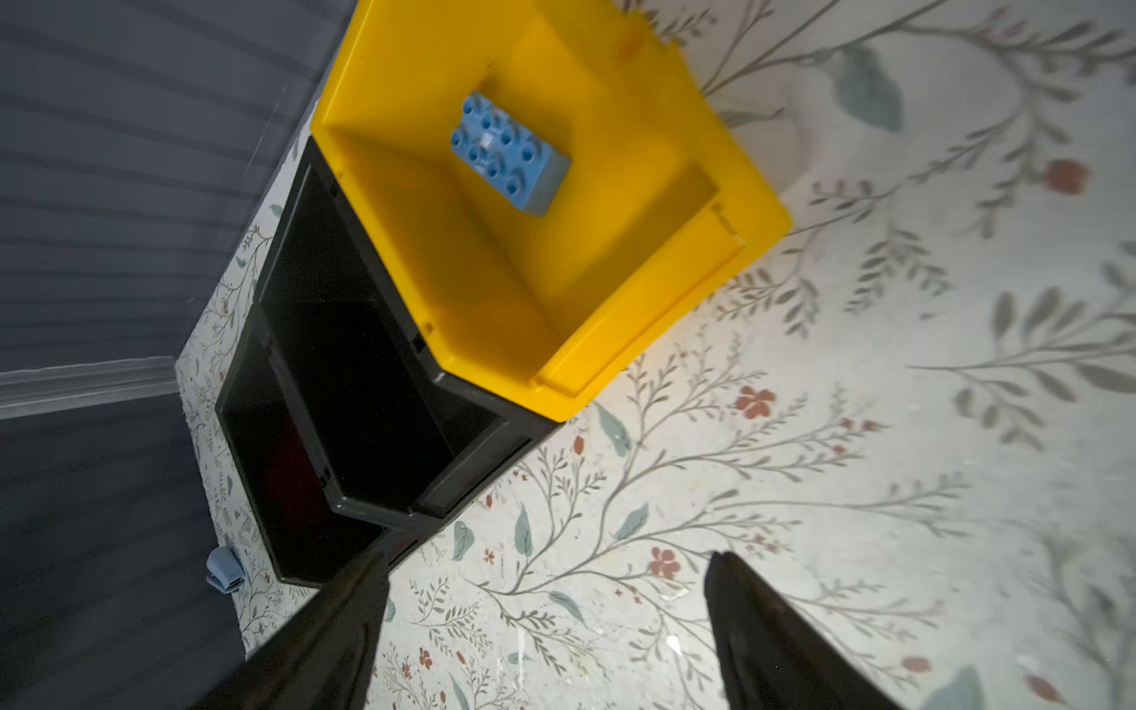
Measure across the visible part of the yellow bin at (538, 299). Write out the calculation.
Physical span ≈ 13.2 cm
Opposite edges: (384, 263), (683, 63)
Span in the image = √((683 − 384)² + (263 − 63)²) = 360 px
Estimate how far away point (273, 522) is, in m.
0.294
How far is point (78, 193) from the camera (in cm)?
36.3
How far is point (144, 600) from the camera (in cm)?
57.0
